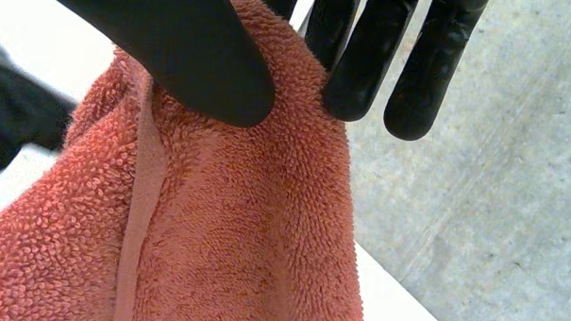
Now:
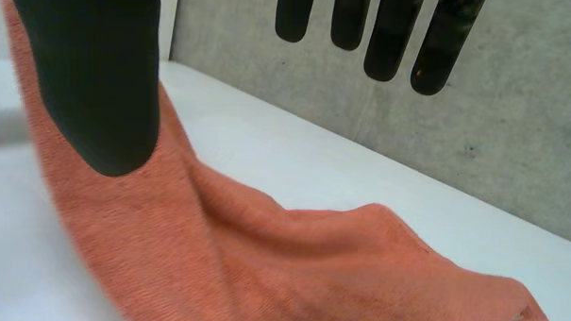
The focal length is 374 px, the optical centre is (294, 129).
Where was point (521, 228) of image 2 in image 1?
out of view
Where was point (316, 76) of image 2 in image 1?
[379, 202]
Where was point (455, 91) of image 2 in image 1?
[524, 274]
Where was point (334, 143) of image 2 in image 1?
[379, 279]
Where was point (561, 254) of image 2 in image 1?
out of view
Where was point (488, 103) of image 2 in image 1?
[560, 302]
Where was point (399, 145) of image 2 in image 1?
[447, 307]
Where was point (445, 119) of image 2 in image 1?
[506, 300]
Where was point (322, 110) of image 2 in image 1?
[375, 238]
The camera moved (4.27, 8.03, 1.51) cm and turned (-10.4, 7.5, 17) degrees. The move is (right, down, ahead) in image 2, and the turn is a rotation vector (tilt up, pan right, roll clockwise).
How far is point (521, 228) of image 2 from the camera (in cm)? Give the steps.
Same point in image 1: out of view, so can't triangulate
Depth ≈ 58.7 cm
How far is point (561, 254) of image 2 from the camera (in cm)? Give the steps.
Same point in image 1: out of view, so can't triangulate
Depth ≈ 54.2 cm
